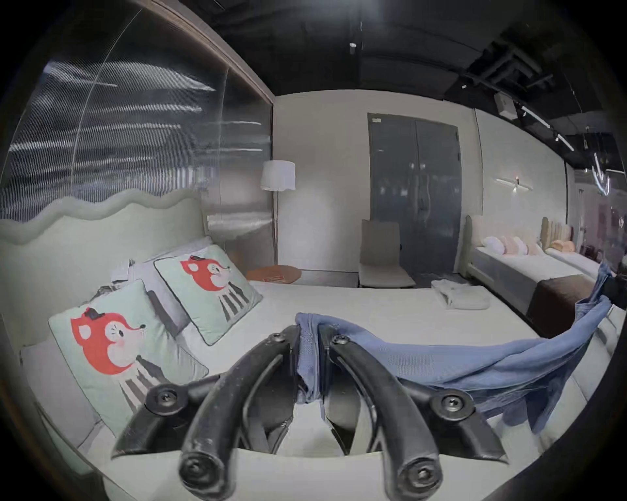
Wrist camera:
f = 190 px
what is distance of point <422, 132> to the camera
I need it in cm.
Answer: Looks like 200.9 centimeters.
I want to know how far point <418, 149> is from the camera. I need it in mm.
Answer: 2088 millimeters.
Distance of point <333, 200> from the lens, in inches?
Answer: Roughly 96.5 inches from the viewpoint.
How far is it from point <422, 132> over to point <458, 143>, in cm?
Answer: Estimated: 63.8 centimeters.
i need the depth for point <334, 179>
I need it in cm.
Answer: The depth is 238.3 centimeters.
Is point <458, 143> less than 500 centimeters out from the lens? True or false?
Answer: True.
